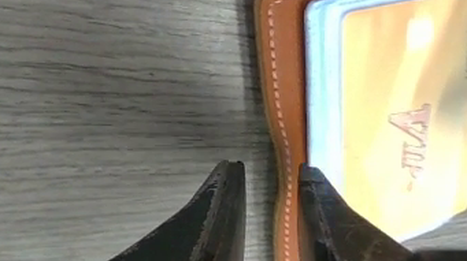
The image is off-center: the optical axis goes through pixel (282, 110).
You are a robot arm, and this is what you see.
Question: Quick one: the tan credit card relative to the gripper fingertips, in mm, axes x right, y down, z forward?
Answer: 42, -35, 10

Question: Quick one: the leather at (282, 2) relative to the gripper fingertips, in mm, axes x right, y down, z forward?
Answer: 4, -46, -11

